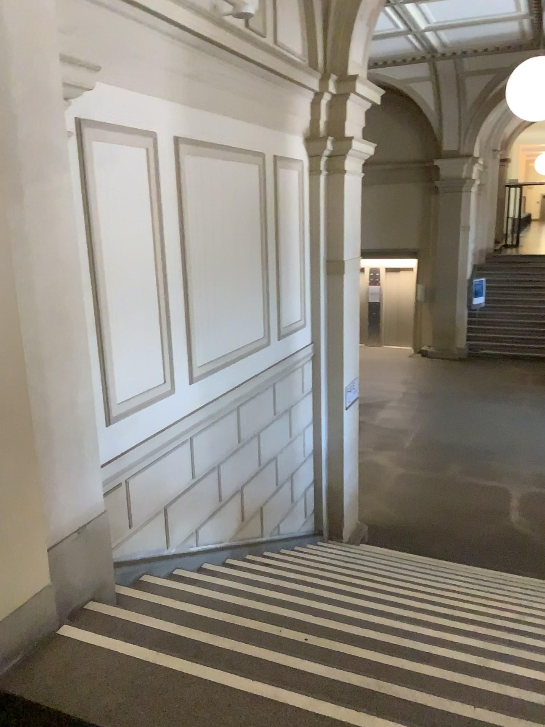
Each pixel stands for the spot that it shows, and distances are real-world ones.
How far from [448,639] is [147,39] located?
10.9 ft

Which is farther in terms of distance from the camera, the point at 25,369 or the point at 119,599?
the point at 119,599

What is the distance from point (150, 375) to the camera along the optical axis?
135 inches

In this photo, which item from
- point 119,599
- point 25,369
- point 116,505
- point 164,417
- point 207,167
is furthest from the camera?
point 207,167

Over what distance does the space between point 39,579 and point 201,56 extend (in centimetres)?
300

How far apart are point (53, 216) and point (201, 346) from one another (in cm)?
176

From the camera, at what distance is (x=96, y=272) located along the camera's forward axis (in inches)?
116

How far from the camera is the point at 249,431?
186 inches

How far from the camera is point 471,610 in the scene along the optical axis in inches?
139

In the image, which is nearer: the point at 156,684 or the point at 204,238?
the point at 156,684

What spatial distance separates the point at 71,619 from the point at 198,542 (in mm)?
1673

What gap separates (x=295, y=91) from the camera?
4949 mm

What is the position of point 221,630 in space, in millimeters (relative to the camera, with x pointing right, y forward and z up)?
(-213, 2482, -1098)

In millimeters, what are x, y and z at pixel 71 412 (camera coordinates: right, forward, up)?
(-816, 2449, -203)

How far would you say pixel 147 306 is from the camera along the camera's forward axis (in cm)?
336

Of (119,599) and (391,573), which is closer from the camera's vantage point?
(119,599)

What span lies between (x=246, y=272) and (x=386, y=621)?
8.37 feet

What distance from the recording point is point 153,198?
3.32 m

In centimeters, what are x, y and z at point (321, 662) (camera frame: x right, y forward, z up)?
(17, 223, -110)

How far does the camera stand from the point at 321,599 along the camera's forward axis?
131 inches

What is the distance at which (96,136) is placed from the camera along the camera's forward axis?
286 centimetres

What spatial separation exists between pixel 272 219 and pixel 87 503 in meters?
2.94

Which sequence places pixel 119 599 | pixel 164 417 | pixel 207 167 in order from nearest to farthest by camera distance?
1. pixel 119 599
2. pixel 164 417
3. pixel 207 167
